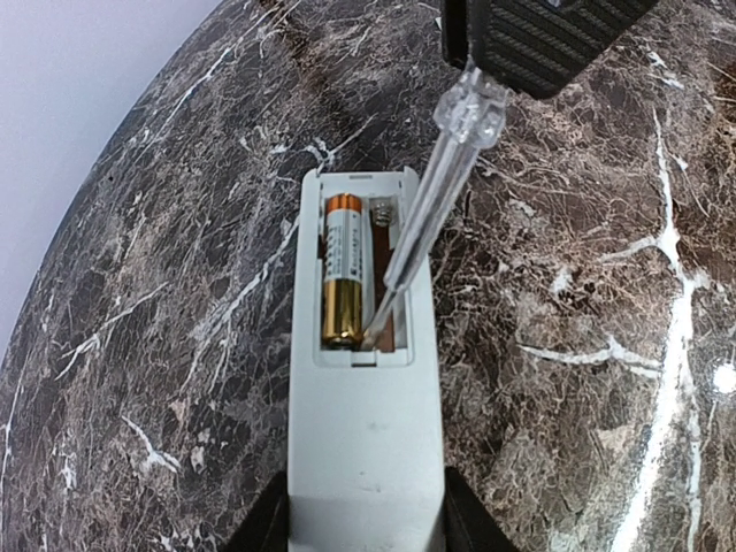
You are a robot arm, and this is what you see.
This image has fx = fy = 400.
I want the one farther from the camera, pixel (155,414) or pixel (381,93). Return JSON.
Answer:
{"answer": "pixel (381,93)"}
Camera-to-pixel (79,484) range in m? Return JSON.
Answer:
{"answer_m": 0.232}
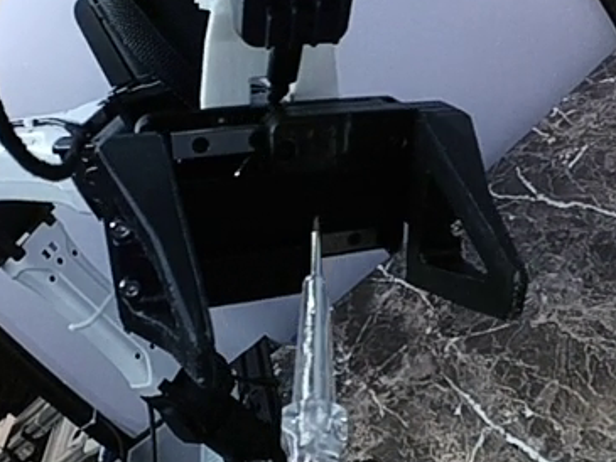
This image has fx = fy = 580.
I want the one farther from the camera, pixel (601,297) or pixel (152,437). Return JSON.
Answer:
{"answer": "pixel (152,437)"}
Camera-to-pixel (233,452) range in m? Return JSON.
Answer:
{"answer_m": 0.600}
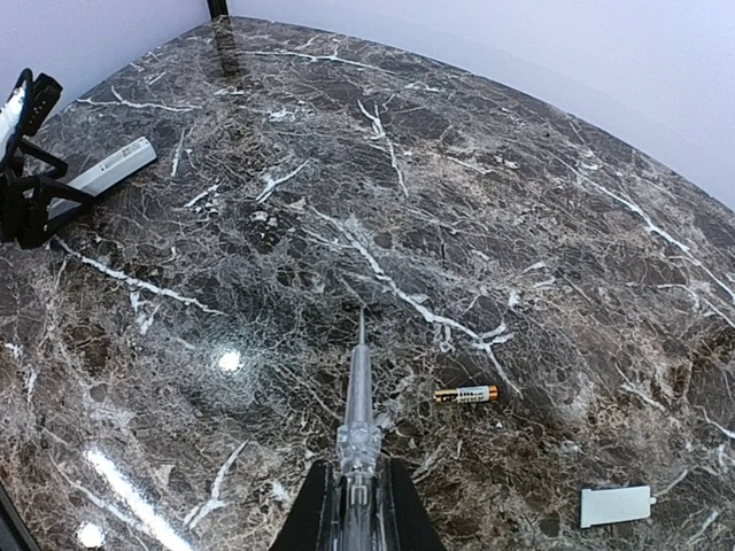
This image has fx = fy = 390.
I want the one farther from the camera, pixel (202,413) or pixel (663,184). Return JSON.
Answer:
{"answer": "pixel (663,184)"}
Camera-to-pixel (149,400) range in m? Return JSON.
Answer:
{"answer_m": 0.245}
